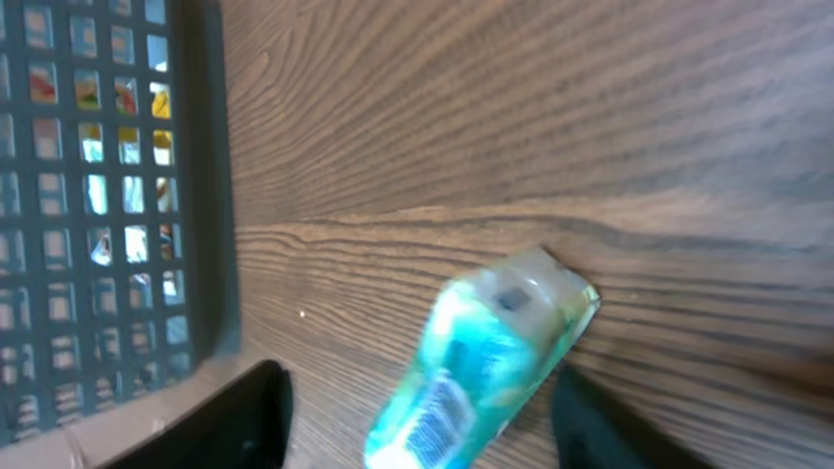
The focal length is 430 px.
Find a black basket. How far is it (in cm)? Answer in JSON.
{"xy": [120, 278], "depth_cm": 30.0}
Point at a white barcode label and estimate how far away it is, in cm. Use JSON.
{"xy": [435, 431], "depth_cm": 10.9}
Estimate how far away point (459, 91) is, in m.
0.164
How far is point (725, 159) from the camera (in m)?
0.101
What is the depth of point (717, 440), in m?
0.106
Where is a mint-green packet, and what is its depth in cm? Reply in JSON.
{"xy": [514, 310], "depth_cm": 10.2}
